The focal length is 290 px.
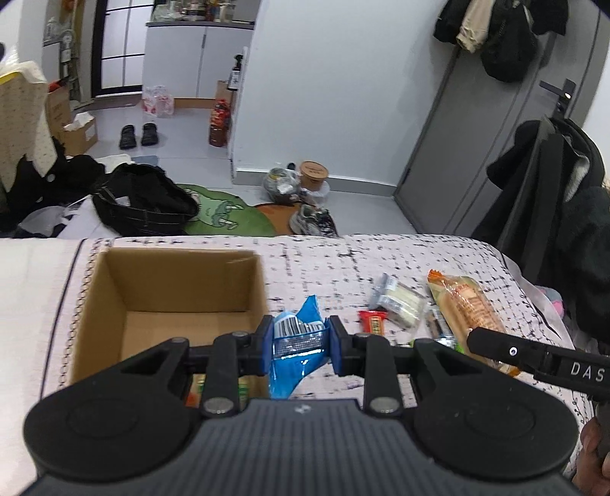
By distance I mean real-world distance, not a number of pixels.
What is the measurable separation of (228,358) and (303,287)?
0.958 feet

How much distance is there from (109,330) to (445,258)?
0.503 m

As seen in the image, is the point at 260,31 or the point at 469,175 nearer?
the point at 260,31

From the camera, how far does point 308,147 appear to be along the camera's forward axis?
1341 mm

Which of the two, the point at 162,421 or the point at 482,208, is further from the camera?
the point at 482,208

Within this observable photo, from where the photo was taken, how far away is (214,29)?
1599 mm

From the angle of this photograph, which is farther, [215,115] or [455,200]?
[215,115]

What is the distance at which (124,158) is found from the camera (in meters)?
1.266

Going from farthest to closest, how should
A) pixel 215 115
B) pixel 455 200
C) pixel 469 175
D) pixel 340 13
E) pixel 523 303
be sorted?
pixel 215 115, pixel 455 200, pixel 469 175, pixel 340 13, pixel 523 303

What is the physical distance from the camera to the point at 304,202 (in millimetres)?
1313

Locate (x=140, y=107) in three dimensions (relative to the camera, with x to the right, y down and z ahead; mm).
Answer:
(-1391, -1274, 1917)

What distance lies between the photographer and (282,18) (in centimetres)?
85.6

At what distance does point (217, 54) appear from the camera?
1.765m

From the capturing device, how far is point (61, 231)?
724mm

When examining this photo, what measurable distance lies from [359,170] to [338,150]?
18.6 centimetres

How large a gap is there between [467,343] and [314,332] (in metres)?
0.107

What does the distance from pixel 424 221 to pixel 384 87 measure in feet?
2.343

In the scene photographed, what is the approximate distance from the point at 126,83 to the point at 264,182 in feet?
7.367

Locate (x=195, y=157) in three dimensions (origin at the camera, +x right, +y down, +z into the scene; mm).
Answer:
(-600, -545, 1454)

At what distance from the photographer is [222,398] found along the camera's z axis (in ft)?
0.205

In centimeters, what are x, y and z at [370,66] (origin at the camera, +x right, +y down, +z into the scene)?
(31.4, -85.9, 106.6)

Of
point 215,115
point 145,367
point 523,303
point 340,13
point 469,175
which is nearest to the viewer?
point 145,367

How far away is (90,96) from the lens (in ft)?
6.278
